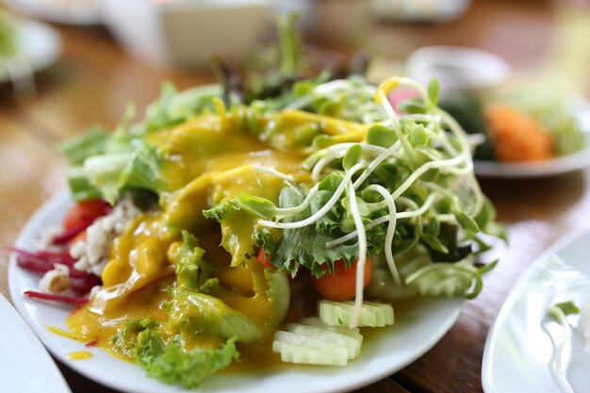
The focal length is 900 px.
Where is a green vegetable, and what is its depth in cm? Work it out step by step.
Pixel: (181, 359)
Opposite edges: (135, 355), (237, 360)
Size in pixels = √((237 − 135)² + (360 − 355)²) = 102 px
True size ≈ 4.2 cm
Depth = focal length × true size / size in pixels = 900 × 4.2 / 102 = 37.1 cm
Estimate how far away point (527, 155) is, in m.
0.571
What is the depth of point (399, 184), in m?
0.422
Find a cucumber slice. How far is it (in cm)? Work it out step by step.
Pixel: (347, 311)
Opposite edges: (319, 312), (392, 316)
Size in pixels = √((392 − 319)² + (316 − 312)²) = 73 px
True size ≈ 3.2 cm
Depth = focal length × true size / size in pixels = 900 × 3.2 / 73 = 39.5 cm
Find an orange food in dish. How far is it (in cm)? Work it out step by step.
Pixel: (517, 135)
Opposite edges: (484, 111), (551, 157)
Size in pixels = √((551 − 484)² + (157 − 111)²) = 81 px
True size ≈ 5.3 cm
Depth = focal length × true size / size in pixels = 900 × 5.3 / 81 = 58.9 cm
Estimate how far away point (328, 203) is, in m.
0.390
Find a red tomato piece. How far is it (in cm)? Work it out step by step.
Pixel: (341, 281)
Opposite edges: (318, 291), (372, 267)
Size in pixels = √((372 − 318)² + (291 − 267)²) = 59 px
True size ≈ 2.7 cm
Depth = focal length × true size / size in pixels = 900 × 2.7 / 59 = 41.2 cm
